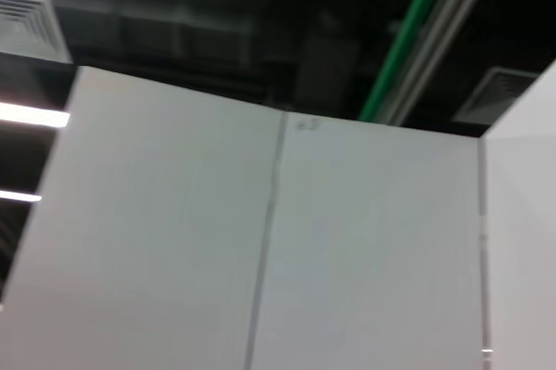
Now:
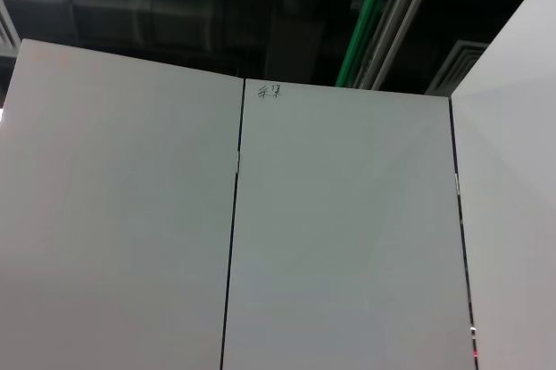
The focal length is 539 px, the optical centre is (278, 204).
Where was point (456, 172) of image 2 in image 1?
[482, 213]
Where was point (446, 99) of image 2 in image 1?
[476, 140]
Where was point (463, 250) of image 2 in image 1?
[485, 288]
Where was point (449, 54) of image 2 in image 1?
[482, 79]
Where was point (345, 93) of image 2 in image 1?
[379, 130]
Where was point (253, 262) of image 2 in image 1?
[284, 288]
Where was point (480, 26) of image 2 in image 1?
[515, 53]
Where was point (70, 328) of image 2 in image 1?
[113, 340]
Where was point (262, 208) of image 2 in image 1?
[295, 237]
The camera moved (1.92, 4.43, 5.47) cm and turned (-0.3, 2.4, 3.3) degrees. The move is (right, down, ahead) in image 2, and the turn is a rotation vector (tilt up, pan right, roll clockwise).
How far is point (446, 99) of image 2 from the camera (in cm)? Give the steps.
Same point in image 1: (476, 140)
Lens distortion: small
Without the rotation = (476, 140) rotated by (0.3, -2.4, -3.3) degrees = (447, 128)
Shift in y = 128 - 99 = 29 px
Pixels from centre = 128 - 204 = -76 px
Depth = (focal length · move down - pixels from centre · move ahead) / shift = (539 · 4.43 - (-76) · 5.47) / 29 = (2387.77 - (-415.72)) / 29 = 2803.49 / 29 = 96.7 cm
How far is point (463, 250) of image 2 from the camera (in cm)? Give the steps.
Same point in image 1: (485, 288)
Lens distortion: small
Without the rotation = (485, 288) rotated by (0.3, -2.4, -3.3) degrees = (464, 273)
Shift in y = 273 - 250 = 23 px
Pixels from centre = 273 - 204 = 69 px
Depth = (focal length · move down - pixels from centre · move ahead) / shift = (539 · 4.43 - 69 · 5.47) / 23 = (2387.77 - 377.43) / 23 = 2010.34 / 23 = 87.4 cm
